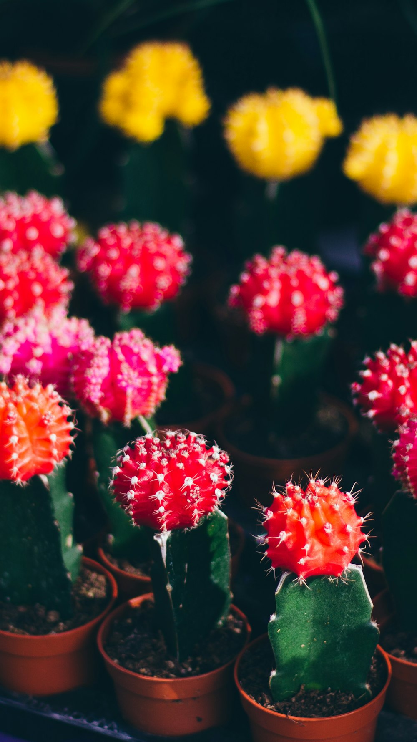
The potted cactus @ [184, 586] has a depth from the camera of 18.1 inches.
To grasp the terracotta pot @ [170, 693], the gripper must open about 2.3 inches.
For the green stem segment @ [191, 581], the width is 1.2 inches.
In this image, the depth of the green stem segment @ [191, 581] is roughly 18.2 inches.
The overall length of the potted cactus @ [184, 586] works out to 4.5 inches.
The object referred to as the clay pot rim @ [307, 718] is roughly 2.1 inches long.
